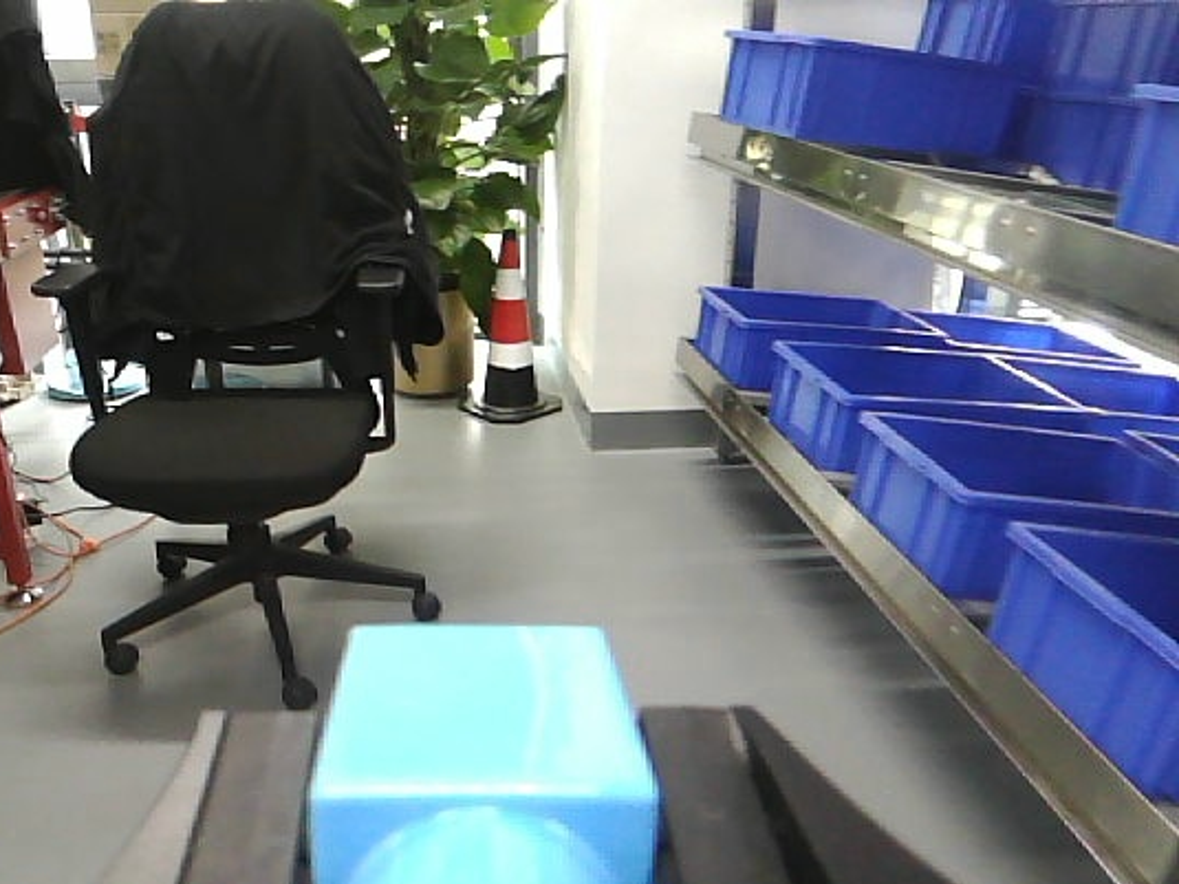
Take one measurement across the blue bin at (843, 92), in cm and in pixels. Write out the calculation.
Actual size ≈ 53.1 cm
Opposite edges: (729, 78), (1011, 113)
Size in the image = √((1011 - 729)² + (113 - 78)²) = 284 px
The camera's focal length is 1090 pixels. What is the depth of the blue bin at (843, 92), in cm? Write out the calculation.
Distance = focal length · actual size / size in the image = 1090 · 53.1 / 284 = 203.8 cm
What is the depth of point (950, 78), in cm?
185.5
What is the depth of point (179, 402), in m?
2.094
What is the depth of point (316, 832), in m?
0.088
